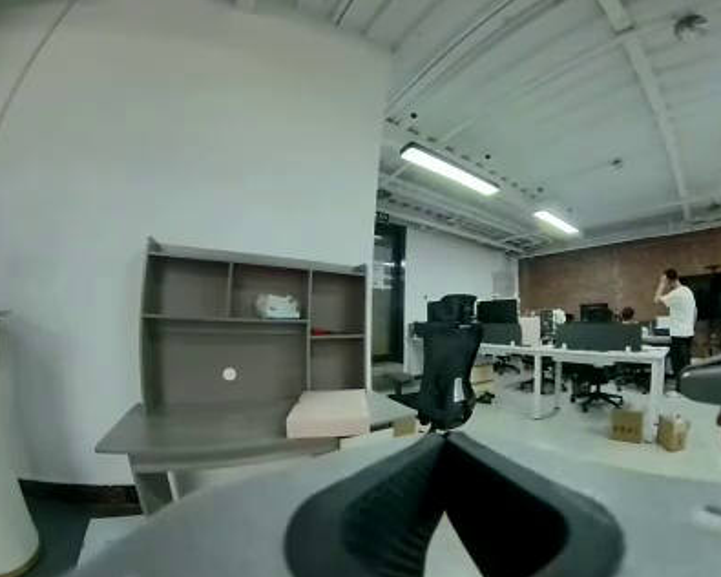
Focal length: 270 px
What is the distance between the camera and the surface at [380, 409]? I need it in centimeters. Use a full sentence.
The surface at [380, 409] has a depth from the camera of 99 centimeters.
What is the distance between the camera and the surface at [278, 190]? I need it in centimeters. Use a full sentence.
The surface at [278, 190] has a depth from the camera of 125 centimeters.
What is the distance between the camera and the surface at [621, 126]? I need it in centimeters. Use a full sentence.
The surface at [621, 126] has a depth from the camera of 157 centimeters.
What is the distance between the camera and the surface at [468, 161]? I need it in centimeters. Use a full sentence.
The surface at [468, 161] has a depth from the camera of 281 centimeters.
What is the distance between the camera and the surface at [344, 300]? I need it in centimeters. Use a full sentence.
The surface at [344, 300] has a depth from the camera of 134 centimeters.
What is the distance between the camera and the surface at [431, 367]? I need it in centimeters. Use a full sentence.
The surface at [431, 367] has a depth from the camera of 163 centimeters.
